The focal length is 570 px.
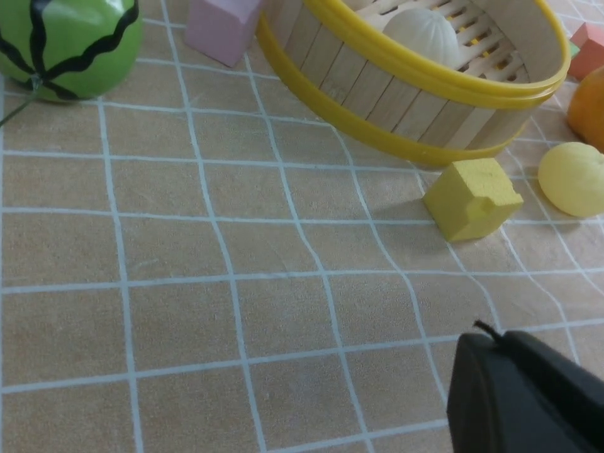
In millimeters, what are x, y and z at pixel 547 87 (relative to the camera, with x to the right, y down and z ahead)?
(156, -89, 375)

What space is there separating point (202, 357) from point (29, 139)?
5.44 inches

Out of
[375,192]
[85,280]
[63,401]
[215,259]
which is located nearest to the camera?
[63,401]

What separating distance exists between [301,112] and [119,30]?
13.7 centimetres

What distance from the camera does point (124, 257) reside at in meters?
0.26

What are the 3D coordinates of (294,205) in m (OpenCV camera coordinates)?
(-0.004, -0.012, 0.318)

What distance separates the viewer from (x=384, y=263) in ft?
1.04

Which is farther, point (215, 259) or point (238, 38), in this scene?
point (238, 38)

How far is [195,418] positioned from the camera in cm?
22.8

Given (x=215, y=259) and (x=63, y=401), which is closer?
(x=63, y=401)

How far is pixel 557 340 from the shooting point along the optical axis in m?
0.33

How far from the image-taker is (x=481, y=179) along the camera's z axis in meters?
0.34

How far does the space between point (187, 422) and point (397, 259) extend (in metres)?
0.15

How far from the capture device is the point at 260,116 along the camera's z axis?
13.89 inches

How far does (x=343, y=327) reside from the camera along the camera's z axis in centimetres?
28.1

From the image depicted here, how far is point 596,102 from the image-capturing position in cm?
45.5

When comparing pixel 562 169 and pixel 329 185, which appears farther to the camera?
pixel 562 169

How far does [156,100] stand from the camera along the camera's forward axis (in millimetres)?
327

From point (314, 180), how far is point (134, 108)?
110 mm

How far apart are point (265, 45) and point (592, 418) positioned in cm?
34.2

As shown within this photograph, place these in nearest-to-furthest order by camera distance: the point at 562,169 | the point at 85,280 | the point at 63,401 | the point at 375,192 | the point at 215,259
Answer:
1. the point at 63,401
2. the point at 85,280
3. the point at 215,259
4. the point at 375,192
5. the point at 562,169

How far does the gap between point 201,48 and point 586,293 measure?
11.33 inches

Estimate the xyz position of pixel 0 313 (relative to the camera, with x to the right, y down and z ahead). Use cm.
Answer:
(-12.0, 3.5, 22.1)
